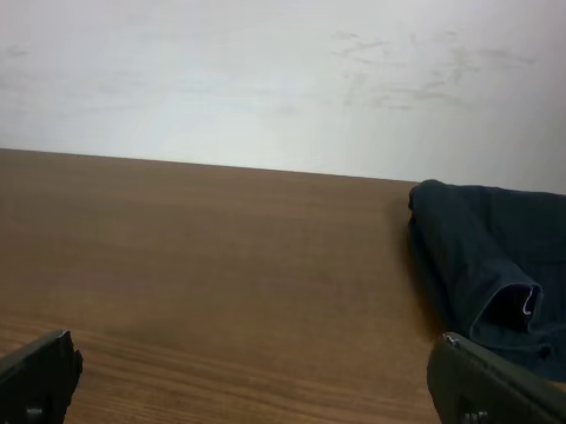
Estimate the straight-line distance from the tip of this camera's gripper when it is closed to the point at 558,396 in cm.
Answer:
6.0

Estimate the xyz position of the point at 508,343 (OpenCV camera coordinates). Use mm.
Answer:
(168, 99, 299)

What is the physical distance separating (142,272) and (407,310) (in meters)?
0.264

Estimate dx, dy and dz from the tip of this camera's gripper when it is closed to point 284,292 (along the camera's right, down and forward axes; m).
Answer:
(0.009, 0.044, 0.280)

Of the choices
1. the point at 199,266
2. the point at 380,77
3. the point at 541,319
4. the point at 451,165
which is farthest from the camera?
the point at 451,165

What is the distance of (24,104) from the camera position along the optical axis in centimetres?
63.4

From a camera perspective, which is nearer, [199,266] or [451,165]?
[199,266]

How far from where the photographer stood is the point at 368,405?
27.4 centimetres

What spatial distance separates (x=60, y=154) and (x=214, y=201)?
0.350m

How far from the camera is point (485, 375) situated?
0.077 meters

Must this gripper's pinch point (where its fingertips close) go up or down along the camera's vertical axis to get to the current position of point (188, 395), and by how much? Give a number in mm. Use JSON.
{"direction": "down", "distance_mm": 98}

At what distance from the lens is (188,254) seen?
1.380 feet

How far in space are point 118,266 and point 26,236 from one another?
14.2 centimetres

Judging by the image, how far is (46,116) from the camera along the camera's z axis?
2.099 feet

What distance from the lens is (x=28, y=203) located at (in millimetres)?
505

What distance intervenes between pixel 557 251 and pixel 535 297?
0.115 meters

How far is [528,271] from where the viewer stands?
36.1 cm

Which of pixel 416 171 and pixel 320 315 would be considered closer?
pixel 320 315

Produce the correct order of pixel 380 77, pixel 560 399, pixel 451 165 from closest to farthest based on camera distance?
pixel 560 399 < pixel 380 77 < pixel 451 165

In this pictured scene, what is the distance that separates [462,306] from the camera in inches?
12.13

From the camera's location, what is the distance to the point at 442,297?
0.348m

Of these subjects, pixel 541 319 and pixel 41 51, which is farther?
pixel 41 51

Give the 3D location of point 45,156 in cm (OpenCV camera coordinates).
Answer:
(-43.2, -10.2, 65.9)

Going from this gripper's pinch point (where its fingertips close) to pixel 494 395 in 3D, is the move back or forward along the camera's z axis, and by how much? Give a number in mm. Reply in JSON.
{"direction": "back", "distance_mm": 20}

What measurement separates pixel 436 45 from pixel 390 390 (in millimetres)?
445

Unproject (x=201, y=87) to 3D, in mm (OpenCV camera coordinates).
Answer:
(-129, -194, 587)

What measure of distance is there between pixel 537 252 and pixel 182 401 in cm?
34.2
